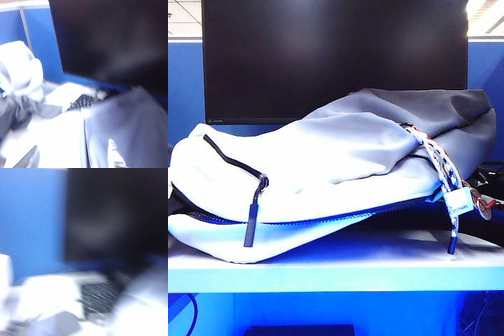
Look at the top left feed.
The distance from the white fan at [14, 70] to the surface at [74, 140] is 43 cm.
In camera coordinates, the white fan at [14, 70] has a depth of 68 cm.
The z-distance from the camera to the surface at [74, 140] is 40 cm.
